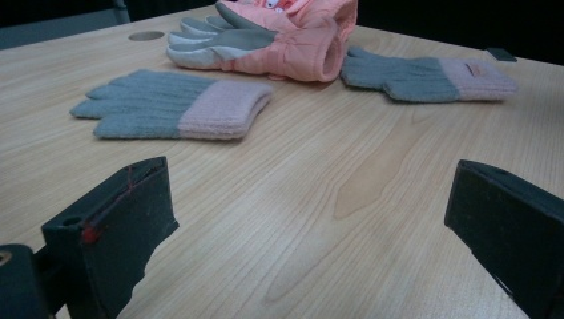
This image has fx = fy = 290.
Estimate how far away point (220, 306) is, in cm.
12.4
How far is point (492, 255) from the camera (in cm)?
7.4
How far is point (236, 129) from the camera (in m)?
0.212
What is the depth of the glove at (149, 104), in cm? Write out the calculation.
Physical span ~ 15.8 cm
Endpoints: (79, 103), (264, 106)
Apparent span = sqrt((264 - 79)**2 + (106 - 103)**2) = 185 px
Distance from the camera = focal length * physical span / apparent span = 290 * 15.8 / 185 = 24.8 cm
